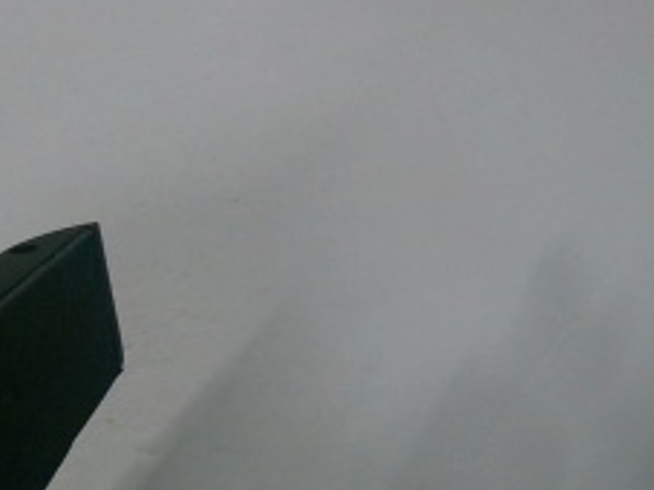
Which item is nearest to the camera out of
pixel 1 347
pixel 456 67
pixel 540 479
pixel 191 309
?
pixel 1 347

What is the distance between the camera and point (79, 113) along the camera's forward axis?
16.5cm

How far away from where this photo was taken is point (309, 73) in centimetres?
16.9

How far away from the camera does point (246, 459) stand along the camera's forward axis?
11.7cm

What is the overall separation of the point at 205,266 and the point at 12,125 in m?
0.068

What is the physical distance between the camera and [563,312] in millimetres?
129

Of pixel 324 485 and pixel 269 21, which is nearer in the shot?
pixel 324 485

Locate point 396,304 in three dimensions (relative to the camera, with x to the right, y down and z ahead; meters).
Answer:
(0.015, 0.013, 0.132)

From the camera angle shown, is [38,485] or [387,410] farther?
[387,410]

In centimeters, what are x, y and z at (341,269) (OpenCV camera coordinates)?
(0.3, 0.5, 13.7)

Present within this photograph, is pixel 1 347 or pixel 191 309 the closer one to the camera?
pixel 1 347

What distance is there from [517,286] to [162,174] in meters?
0.087

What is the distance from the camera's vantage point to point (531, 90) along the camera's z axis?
0.531ft

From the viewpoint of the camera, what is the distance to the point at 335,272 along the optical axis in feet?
0.449

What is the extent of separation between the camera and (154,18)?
18.4 centimetres

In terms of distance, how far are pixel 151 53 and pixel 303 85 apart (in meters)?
0.044

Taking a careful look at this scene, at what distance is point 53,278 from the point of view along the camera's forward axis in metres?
0.081

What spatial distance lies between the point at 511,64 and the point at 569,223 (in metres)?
0.052

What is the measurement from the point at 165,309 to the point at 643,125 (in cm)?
12.4

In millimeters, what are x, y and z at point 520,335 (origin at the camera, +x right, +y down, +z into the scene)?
(40, 19, 127)

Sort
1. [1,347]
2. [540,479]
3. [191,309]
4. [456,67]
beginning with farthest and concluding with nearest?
1. [456,67]
2. [191,309]
3. [540,479]
4. [1,347]

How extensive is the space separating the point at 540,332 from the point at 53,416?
0.091 m

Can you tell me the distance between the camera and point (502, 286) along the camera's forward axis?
13.3cm
